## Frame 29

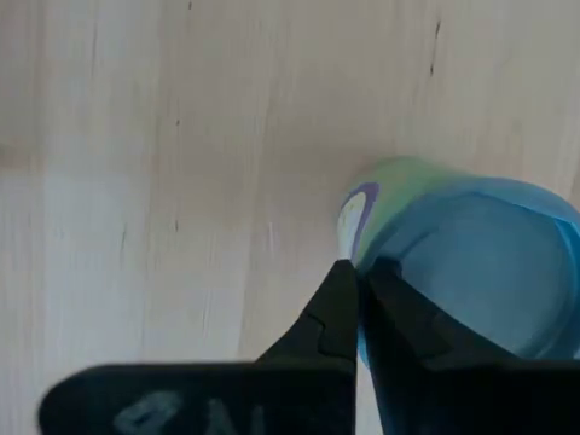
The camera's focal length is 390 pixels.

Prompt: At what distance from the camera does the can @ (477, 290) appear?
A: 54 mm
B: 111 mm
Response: B

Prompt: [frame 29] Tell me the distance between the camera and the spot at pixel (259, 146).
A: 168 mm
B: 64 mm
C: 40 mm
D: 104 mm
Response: A

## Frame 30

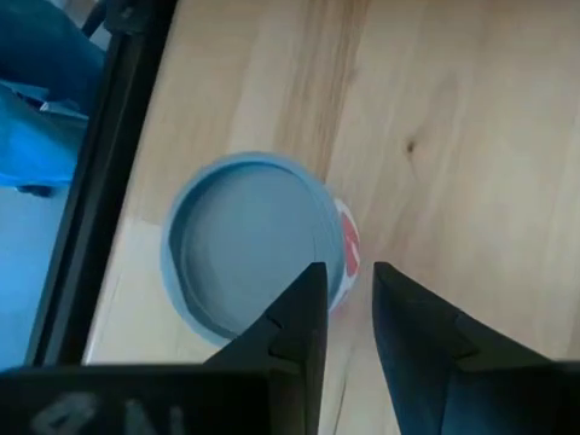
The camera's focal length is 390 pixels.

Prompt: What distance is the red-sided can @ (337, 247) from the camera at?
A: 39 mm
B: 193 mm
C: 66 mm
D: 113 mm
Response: D

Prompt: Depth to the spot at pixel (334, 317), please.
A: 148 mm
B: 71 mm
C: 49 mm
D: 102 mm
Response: A

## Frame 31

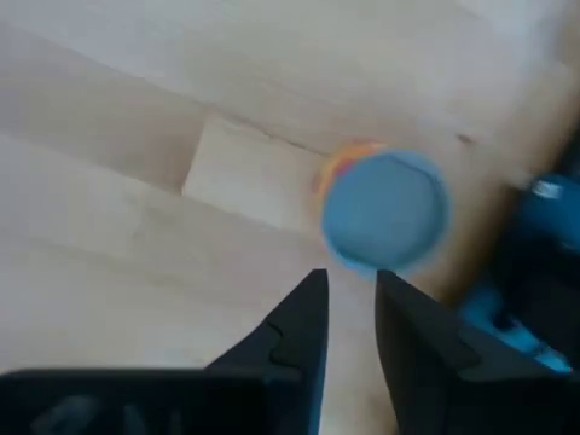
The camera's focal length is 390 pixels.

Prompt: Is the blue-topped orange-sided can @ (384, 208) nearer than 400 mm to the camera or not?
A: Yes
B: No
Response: A

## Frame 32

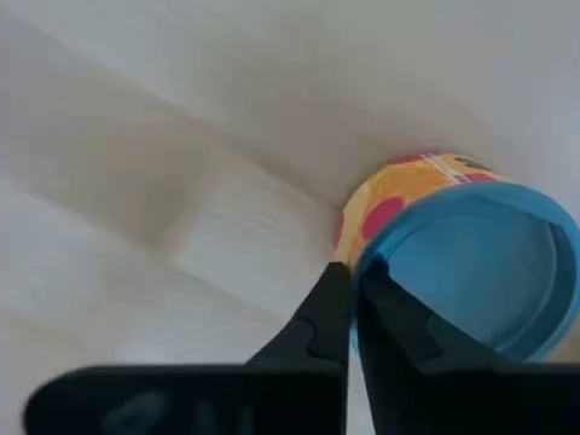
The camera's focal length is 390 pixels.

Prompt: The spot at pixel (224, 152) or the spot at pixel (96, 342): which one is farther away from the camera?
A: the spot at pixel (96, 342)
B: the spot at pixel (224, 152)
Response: A

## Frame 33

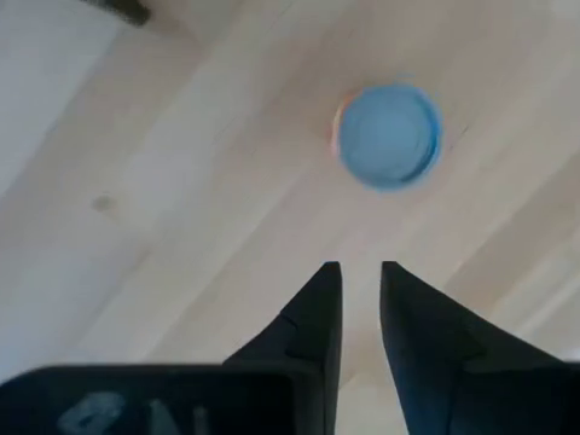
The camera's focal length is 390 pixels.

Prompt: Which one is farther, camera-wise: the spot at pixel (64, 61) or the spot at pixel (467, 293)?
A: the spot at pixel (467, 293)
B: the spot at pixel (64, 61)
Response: A

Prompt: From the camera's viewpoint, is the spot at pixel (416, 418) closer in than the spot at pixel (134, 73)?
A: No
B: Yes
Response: B

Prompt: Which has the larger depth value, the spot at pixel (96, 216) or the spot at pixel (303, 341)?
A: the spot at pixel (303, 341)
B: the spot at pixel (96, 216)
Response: B

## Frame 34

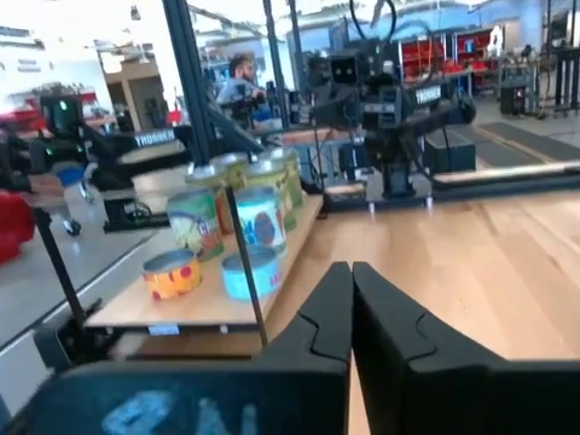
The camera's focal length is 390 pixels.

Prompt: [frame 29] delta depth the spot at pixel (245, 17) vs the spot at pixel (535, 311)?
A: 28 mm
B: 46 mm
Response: B

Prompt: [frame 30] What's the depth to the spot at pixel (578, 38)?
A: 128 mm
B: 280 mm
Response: A

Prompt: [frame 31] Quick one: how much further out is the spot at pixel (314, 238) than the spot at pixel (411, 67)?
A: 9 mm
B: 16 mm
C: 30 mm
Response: C

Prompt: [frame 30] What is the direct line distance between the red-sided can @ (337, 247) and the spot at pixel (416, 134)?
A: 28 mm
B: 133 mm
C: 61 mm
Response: C

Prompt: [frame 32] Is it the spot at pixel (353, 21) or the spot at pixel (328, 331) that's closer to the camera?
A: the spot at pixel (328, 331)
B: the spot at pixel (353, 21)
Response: A

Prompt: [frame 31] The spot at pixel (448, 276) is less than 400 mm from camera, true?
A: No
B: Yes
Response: B

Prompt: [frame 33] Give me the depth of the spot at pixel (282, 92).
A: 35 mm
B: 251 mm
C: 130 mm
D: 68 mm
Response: B

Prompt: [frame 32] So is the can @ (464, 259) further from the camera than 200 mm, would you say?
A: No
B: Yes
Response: A

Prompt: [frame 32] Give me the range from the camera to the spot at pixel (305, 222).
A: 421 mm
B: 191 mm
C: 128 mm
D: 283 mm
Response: C

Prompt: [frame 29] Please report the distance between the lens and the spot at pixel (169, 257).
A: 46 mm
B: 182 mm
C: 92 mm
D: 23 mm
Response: B

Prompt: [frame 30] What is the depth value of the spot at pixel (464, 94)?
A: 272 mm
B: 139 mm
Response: B

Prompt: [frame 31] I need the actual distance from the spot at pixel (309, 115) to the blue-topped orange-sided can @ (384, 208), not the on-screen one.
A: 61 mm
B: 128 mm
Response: A

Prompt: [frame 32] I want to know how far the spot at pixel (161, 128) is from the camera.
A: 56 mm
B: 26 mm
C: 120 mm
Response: C

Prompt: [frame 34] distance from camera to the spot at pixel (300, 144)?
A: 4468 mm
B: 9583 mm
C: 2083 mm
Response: C

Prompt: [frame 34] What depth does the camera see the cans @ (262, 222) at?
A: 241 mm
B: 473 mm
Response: B

